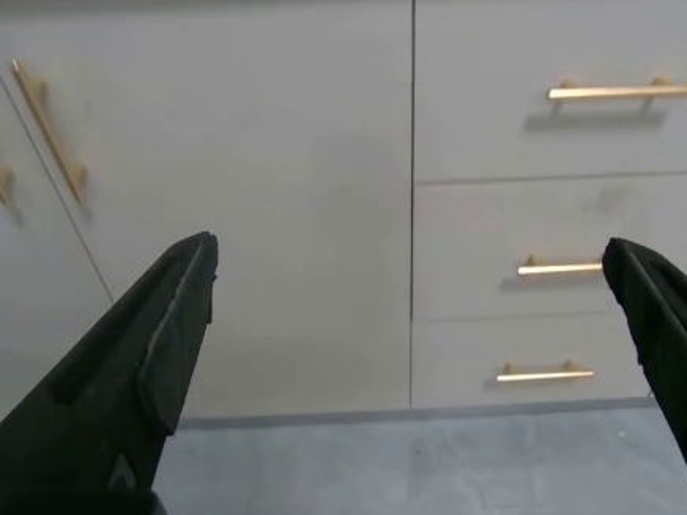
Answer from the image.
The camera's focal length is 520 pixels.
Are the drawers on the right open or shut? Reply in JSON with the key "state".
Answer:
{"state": "shut"}
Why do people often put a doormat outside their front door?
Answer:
People use a doormat to wipe dirt and water off their shoes before going inside.
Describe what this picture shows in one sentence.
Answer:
Two dark gripper fingers are in front of pale cabinets and drawers with gold bar handles, above a grey floor.
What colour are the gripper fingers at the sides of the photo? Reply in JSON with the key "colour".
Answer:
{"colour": "black"}
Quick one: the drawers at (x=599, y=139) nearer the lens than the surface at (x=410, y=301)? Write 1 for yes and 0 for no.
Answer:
1
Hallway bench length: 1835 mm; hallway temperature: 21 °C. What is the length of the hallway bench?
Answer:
The hallway bench is 1835 mm long.
